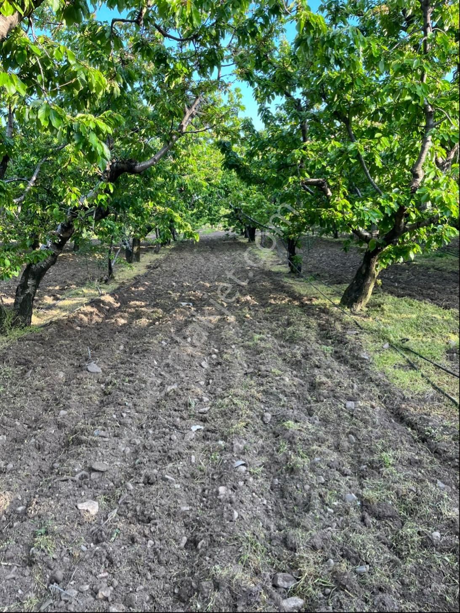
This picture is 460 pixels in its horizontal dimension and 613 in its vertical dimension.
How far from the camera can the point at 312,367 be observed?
462 cm

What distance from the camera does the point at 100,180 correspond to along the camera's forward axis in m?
5.07

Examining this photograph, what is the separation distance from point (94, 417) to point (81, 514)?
1262mm

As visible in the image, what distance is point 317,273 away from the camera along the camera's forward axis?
10328 mm

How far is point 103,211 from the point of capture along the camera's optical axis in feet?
19.2

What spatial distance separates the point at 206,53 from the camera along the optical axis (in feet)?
14.3

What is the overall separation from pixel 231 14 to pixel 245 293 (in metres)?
5.96

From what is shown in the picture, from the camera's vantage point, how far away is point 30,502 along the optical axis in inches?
104

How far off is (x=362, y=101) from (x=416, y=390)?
4.01 metres

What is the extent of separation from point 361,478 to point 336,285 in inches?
258

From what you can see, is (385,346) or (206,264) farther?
(206,264)

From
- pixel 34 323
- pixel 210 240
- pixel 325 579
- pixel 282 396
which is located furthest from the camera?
pixel 210 240

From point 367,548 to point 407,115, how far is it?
493 cm

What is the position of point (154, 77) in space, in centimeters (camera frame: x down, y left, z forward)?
(-346, 114, 522)

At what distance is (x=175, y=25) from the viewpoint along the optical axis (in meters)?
4.34

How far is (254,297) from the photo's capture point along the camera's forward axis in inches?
329

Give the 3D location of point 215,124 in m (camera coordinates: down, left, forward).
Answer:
(-3.26, 0.26, 6.20)

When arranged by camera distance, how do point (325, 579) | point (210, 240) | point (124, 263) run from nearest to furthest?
point (325, 579) → point (124, 263) → point (210, 240)

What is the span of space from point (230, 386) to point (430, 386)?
234 centimetres

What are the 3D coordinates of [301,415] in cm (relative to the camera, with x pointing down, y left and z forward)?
(114, -74, 360)

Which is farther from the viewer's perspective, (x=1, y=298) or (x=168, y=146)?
(x=1, y=298)

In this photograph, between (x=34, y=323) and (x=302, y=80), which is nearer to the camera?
(x=302, y=80)

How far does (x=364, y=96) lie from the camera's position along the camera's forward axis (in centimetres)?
491
